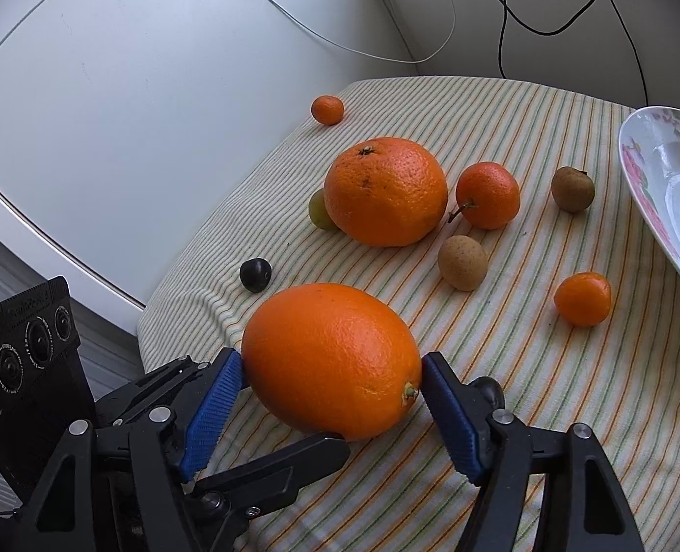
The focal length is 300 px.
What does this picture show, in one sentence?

It shows a gripper with blue pads holding an orange fruit over a striped cloth scattered with other fruit and small round items.

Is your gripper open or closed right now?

It is closed around a large orange fruit.

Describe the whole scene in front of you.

My gripper is holding a large orange fruit above a surface covered with a striped cloth. Scattered around are another large orange fruit, several smaller orange ones, and some small brown, green and dark round items. Part of a white dish with a pink pattern shows at the right edge, and pale walls and thin cables are in the background.

I want to know how far the small orange fruit at 583,298 is from the camera.

Around 3.7 inches

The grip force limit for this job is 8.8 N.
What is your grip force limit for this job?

8.8 N

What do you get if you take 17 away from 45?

45 minus 17 is 28.

